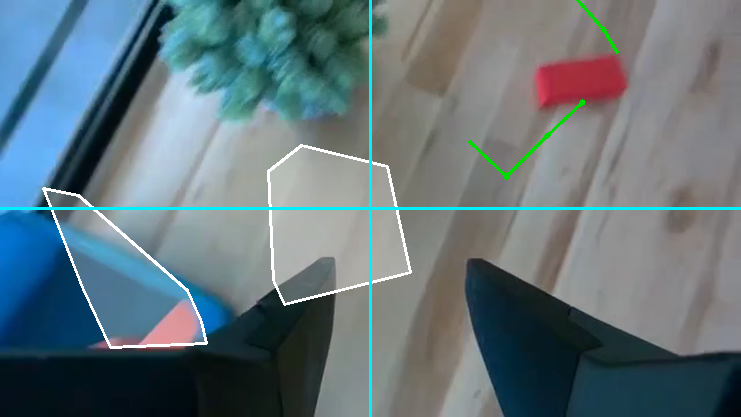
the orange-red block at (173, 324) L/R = left
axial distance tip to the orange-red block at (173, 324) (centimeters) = 14
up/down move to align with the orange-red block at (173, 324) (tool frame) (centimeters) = down: 12
